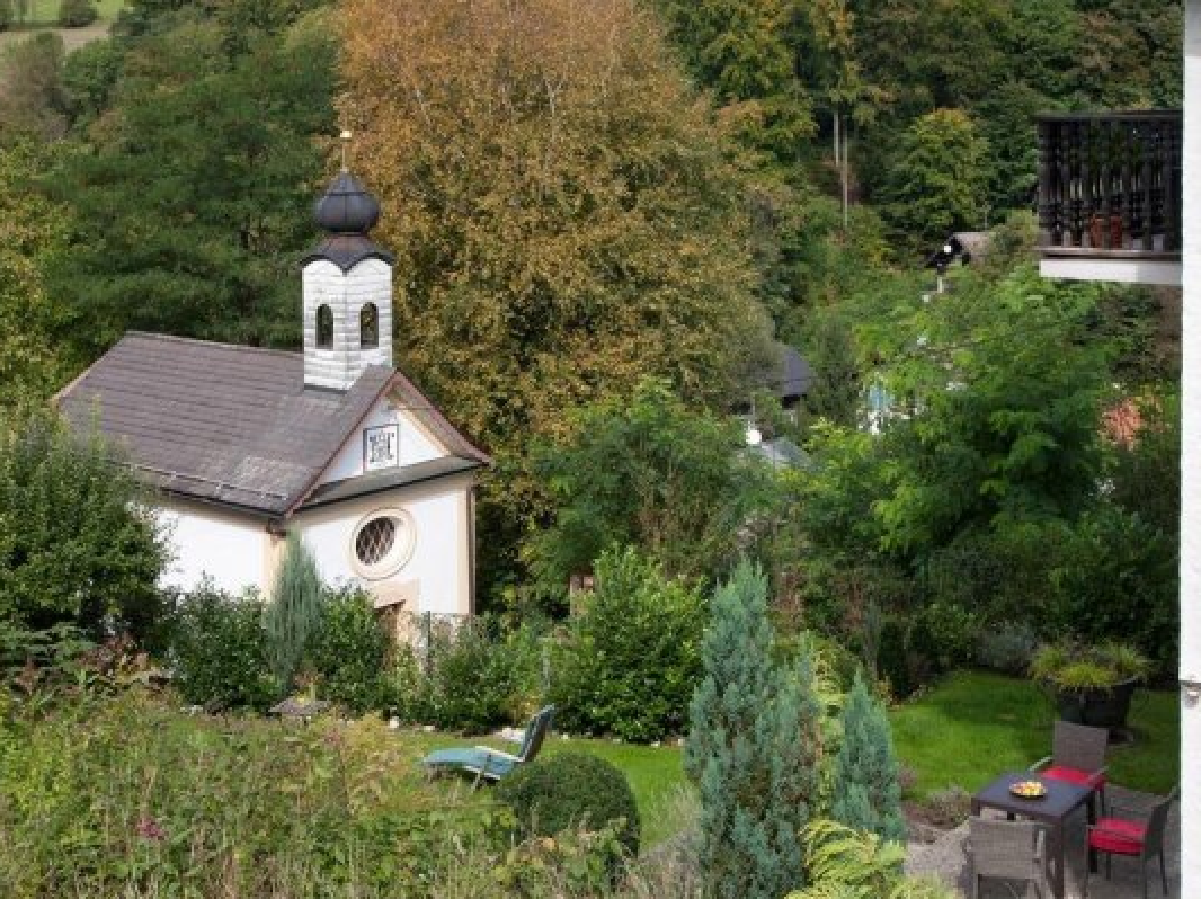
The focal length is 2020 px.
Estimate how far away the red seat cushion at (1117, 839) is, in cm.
1121.1
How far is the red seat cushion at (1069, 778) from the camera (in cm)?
1180.5
